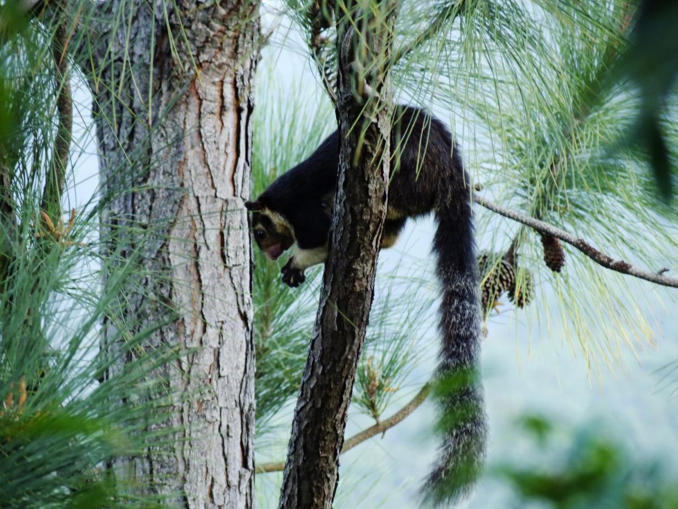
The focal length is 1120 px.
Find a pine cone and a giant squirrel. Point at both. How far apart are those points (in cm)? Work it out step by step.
Pine cone: at (494, 279), depth ≈ 155.5 cm
Giant squirrel: at (453, 252), depth ≈ 142.6 cm
Gap in the image plane ≈ 7.9 cm
Depth gap = 155.5 - 142.6 = 12.9 cm
Total distance = √(gap in the image plane² + depth gap²) = √(7.9² + 12.9²) = 15.1 cm
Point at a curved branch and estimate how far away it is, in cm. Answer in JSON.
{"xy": [366, 431], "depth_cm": 154.4}
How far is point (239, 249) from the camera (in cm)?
130.5
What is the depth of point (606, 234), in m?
1.443
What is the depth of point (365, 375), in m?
1.638
